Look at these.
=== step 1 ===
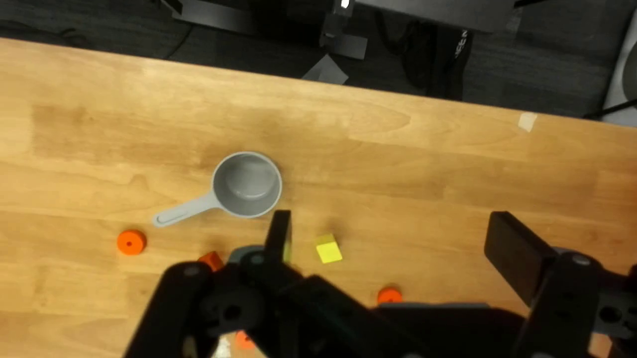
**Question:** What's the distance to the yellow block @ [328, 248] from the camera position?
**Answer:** 50.6 cm

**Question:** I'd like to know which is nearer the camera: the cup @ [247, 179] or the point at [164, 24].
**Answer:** The cup @ [247, 179]

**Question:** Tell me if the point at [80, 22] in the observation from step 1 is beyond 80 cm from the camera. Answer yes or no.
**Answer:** Yes

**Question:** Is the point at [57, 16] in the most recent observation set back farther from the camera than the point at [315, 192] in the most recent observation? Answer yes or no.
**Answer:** Yes

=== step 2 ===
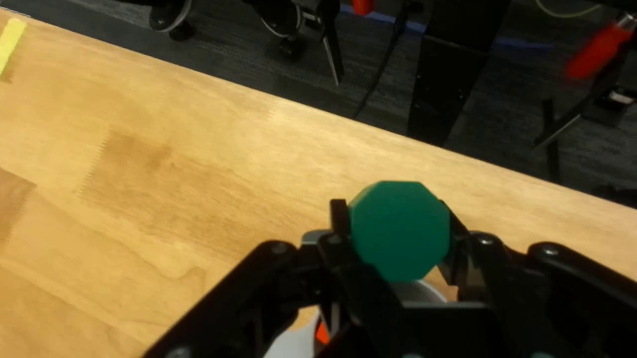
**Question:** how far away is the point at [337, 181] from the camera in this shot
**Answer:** 28.2 cm

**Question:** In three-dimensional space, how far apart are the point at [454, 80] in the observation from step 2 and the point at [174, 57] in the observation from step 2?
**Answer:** 103.8 cm

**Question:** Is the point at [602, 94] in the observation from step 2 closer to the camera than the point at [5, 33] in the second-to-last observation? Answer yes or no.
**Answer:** Yes

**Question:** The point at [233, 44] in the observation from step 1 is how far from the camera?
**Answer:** 113.8 cm

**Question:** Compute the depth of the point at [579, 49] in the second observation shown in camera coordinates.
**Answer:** 101.6 cm

